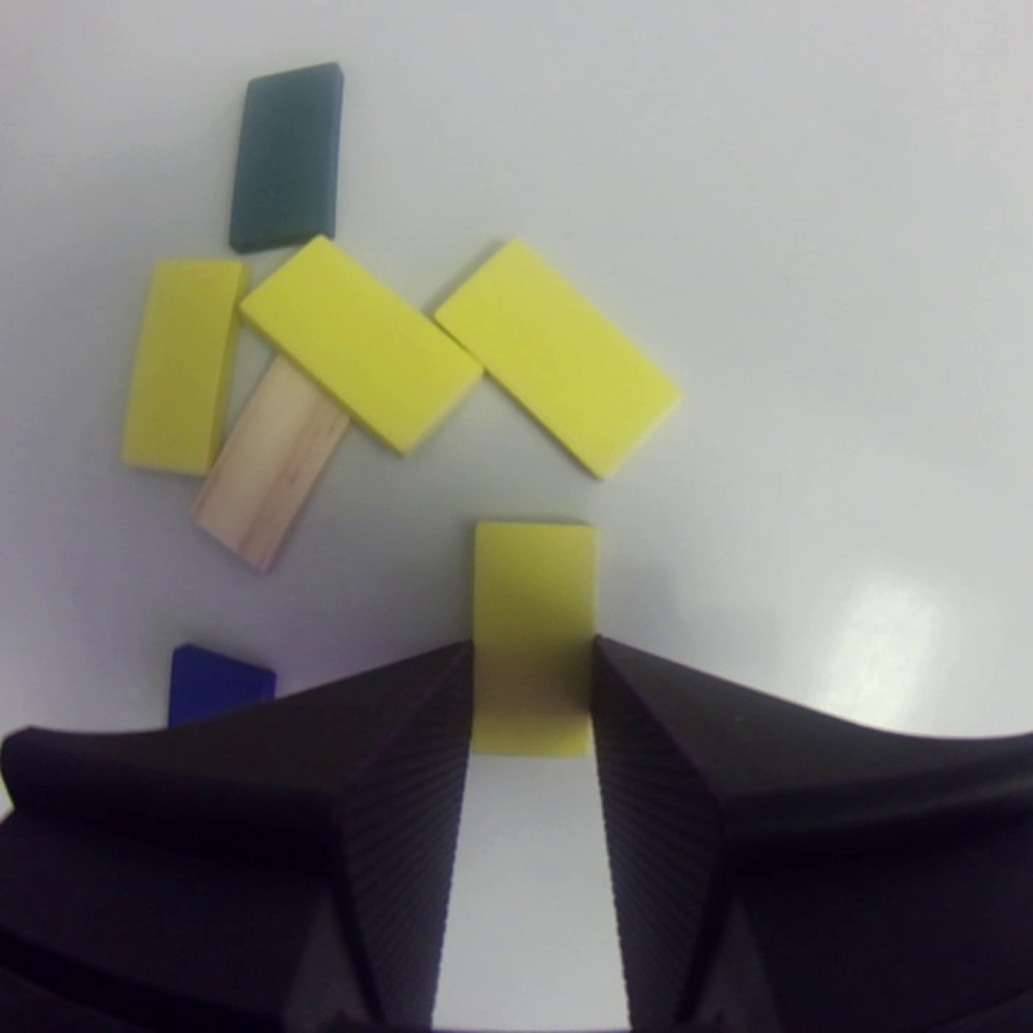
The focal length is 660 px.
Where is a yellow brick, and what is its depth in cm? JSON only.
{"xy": [370, 349], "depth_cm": 10.9}
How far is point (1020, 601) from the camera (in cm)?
11.9
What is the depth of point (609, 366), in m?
0.112
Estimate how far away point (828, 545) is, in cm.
11.8
